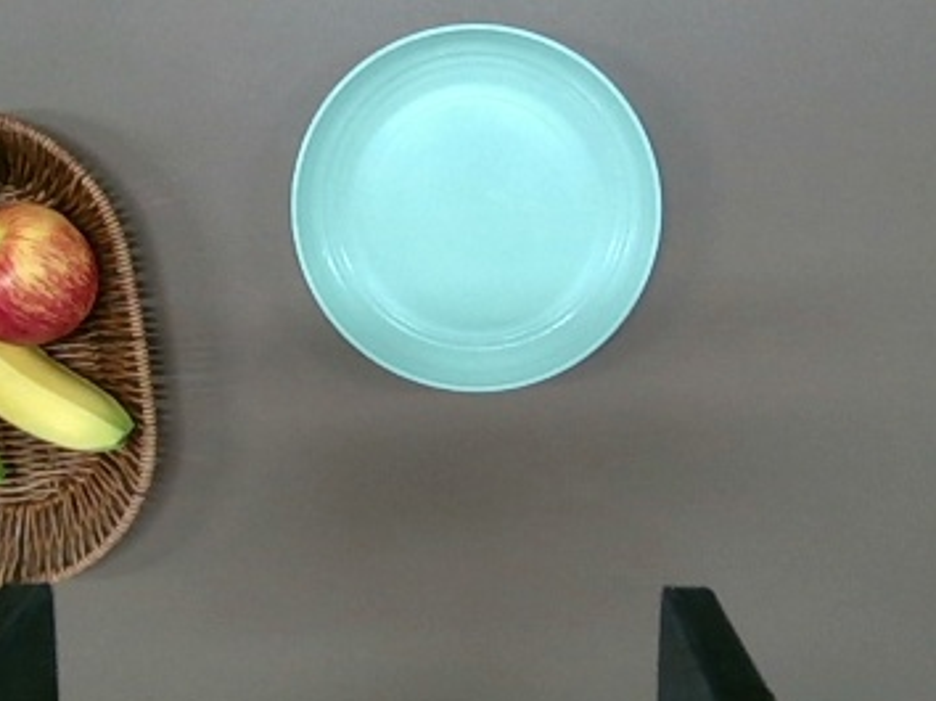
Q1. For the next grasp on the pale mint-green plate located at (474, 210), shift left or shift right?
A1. right

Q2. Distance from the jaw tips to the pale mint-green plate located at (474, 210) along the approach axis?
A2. 16 in

